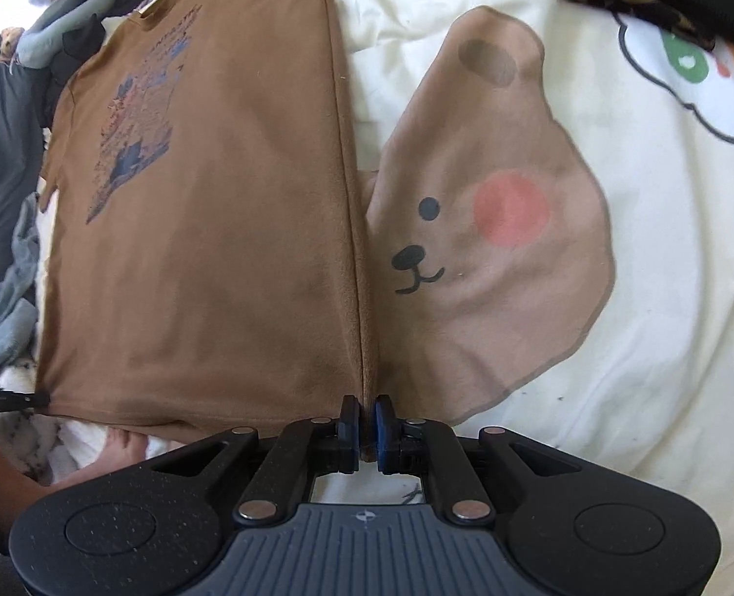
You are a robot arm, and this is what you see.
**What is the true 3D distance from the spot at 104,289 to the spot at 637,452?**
approx. 36.9 cm

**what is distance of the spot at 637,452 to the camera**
approx. 11.0 cm

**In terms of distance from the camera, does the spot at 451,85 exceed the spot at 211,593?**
yes

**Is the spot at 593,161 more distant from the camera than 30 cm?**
no

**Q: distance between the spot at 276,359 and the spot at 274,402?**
approx. 2.1 cm

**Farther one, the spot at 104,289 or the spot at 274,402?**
the spot at 104,289

